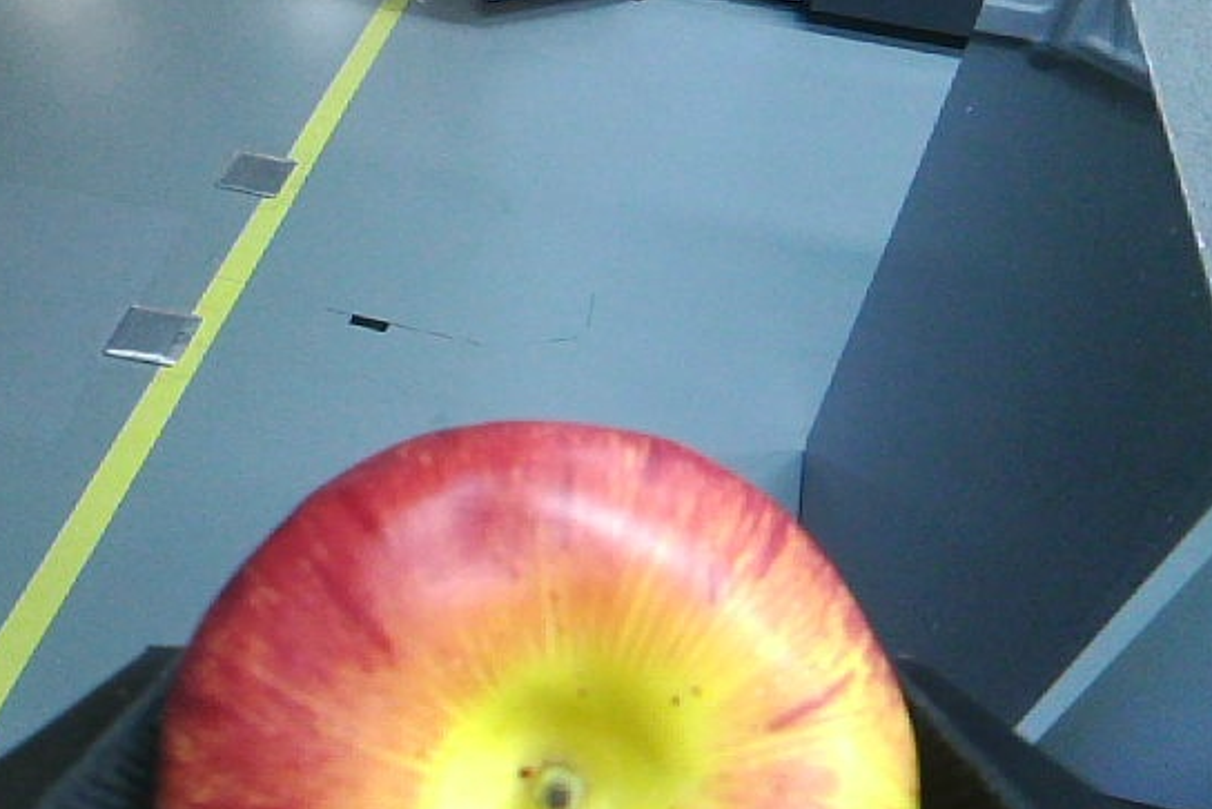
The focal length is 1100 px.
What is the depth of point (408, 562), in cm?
10.4
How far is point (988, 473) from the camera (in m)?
0.848
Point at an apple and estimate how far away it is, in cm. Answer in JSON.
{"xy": [538, 736], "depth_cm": 10.0}
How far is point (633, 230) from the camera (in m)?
2.036
